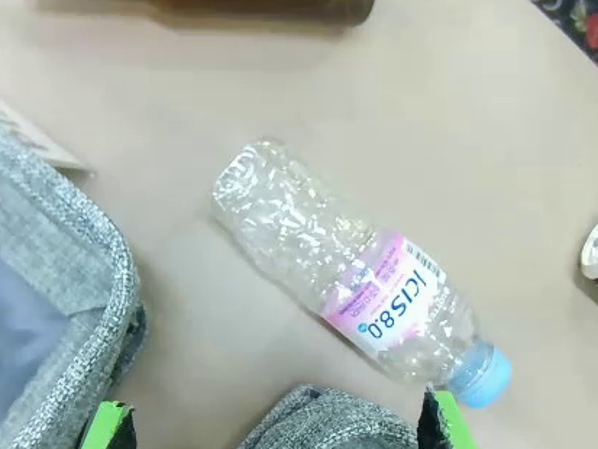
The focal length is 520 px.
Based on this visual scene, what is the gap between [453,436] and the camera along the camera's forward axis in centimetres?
11.1

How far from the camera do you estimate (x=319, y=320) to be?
0.872ft

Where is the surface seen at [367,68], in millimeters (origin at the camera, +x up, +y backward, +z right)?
(93, -304, 41)

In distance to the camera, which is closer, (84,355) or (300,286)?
(84,355)

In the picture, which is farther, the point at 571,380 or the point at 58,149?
the point at 571,380

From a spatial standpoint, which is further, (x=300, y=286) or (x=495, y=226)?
(x=495, y=226)

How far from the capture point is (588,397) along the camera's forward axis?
0.292 meters

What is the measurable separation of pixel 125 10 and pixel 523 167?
261 millimetres

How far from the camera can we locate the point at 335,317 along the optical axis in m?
0.247

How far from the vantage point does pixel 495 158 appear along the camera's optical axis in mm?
311

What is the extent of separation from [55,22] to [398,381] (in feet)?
0.925

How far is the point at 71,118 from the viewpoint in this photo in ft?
0.858

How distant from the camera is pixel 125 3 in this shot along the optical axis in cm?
28.2

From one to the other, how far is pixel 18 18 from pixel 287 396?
0.872ft

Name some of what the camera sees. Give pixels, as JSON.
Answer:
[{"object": "crushed clear bottle", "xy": [349, 281]}]

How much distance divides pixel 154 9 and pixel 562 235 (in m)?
0.287

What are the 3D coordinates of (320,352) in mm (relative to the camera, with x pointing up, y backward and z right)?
(-65, -263, 12)

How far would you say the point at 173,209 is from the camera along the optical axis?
0.862 ft
